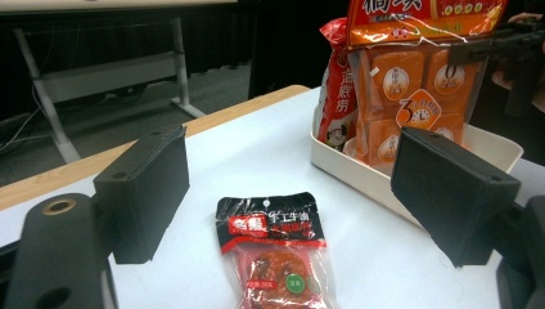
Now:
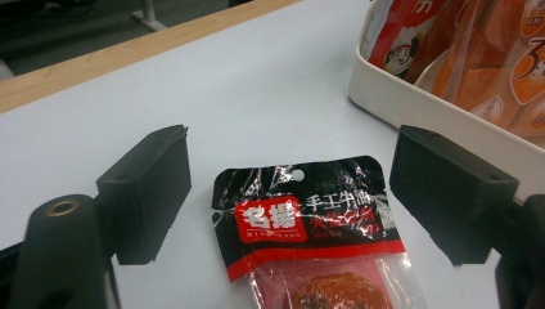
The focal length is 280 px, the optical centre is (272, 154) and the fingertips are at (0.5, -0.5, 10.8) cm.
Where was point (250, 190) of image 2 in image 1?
[238, 210]
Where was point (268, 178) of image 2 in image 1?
[248, 204]
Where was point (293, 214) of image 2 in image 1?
[261, 223]
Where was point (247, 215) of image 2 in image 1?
[235, 223]
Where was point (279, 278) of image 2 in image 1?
[248, 252]
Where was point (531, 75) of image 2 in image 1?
[412, 120]
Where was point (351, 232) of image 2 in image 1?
[294, 234]
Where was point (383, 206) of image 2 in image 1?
[316, 221]
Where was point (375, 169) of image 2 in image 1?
[312, 200]
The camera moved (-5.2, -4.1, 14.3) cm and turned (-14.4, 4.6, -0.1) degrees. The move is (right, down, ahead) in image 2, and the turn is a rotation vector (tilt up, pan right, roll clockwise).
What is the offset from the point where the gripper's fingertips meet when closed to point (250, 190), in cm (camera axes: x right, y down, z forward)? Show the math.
In image 1: (238, 210)
Lens distortion: small
Without the rotation = (238, 210) rotated by (14.4, -4.6, 0.1) degrees = (216, 139)
Parallax in y = 139 − 190 = -51 px
Pixels from centre = 139 − 154 = -15 px
Depth = (focal length × move down − pixels from centre × move ahead) / parallax = (280 × (-4.1) − (-15) × 14.3) / (-51) = (-1148 − (-214.5)) / (-51) = -933.5 / (-51) = 18.3 cm
Right of the camera = (x − centre x) × depth / focal length = (250 − 272) × 18.3 / 280 = -1.4 cm
Down from the camera = (y − centre y) × depth / focal length = (190 − 154) × 18.3 / 280 = 2.4 cm
From the fingertips = (right, down, depth) − fingertips = (-1.4, 2.4, 18.3) − (0.5, -0.5, 10.8) = (-1.9, 2.9, 7.5) cm
If I closed now, would that point be between the fingertips? no
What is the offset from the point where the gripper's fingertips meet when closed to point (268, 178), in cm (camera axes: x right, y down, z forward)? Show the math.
In image 1: (248, 204)
Lens distortion: small
Without the rotation = (248, 204) rotated by (14.4, -4.6, 0.1) degrees = (225, 133)
Parallax in y = 133 − 178 = -45 px
Pixels from centre = 133 − 154 = -21 px
Depth = (focal length × move down − pixels from centre × move ahead) / parallax = (280 × (-4.1) − (-21) × 14.3) / (-45) = (-1148 − (-300.3)) / (-45) = -847.7 / (-45) = 18.8 cm
Right of the camera = (x − centre x) × depth / focal length = (268 − 272) × 18.8 / 280 = -0.3 cm
Down from the camera = (y − centre y) × depth / focal length = (178 − 154) × 18.8 / 280 = 1.6 cm
From the fingertips = (right, down, depth) − fingertips = (-0.3, 1.6, 18.8) − (0.5, -0.5, 10.8) = (-0.8, 2.1, 8.0) cm
If I closed now, would that point be between the fingertips? no
